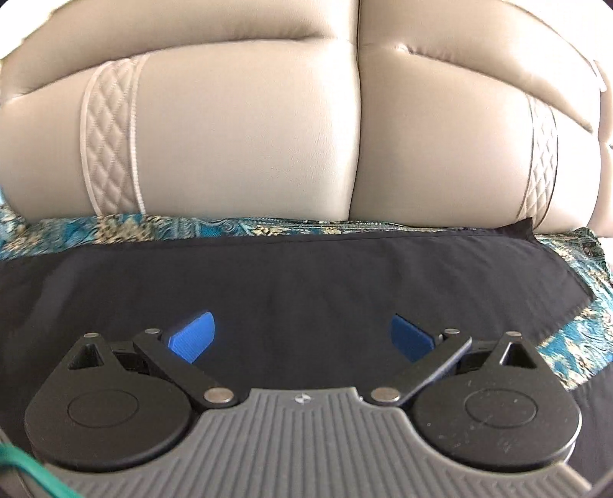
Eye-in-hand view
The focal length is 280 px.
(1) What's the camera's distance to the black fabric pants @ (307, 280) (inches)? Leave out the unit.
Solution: 9.9
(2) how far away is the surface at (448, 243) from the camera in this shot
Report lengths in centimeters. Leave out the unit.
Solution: 32.2
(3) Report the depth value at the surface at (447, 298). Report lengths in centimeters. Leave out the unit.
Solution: 24.1
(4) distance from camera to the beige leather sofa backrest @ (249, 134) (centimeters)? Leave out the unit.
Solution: 32.5
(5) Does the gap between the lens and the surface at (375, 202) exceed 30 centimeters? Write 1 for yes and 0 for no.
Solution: 1
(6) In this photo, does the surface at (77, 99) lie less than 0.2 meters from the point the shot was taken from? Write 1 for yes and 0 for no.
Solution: 0
